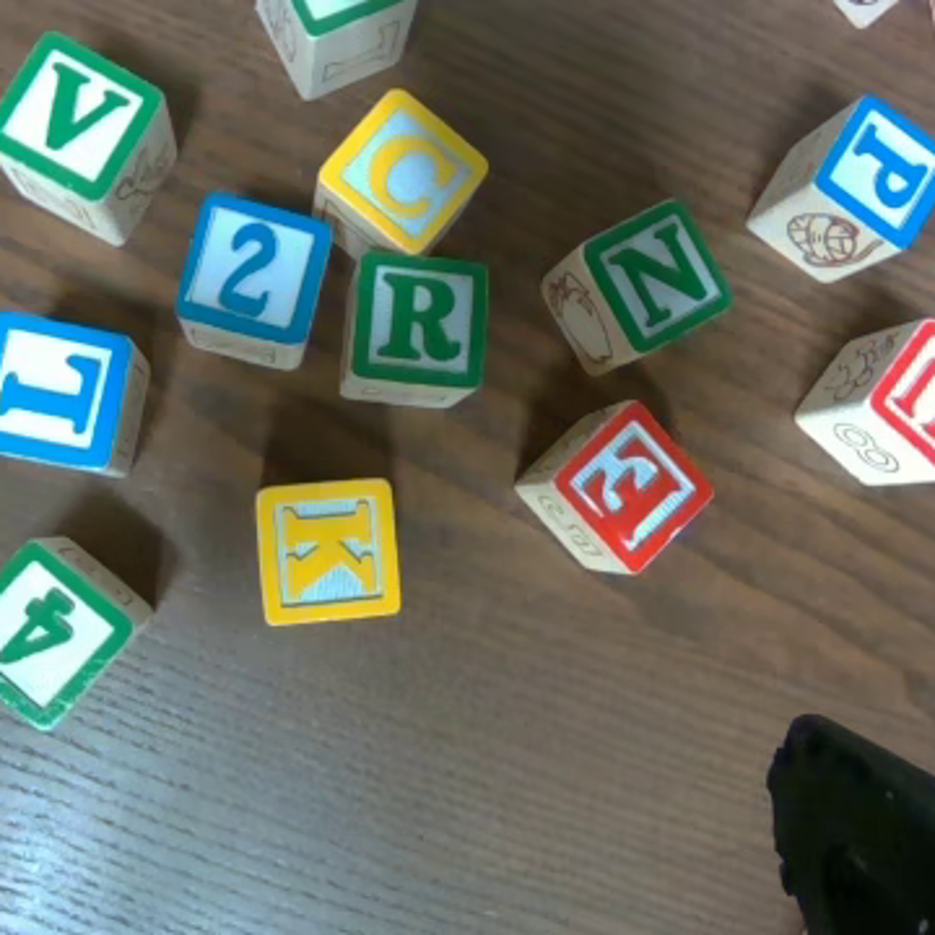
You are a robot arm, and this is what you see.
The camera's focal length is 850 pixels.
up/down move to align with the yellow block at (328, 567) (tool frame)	29 millimetres down
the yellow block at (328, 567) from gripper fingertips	91 millimetres
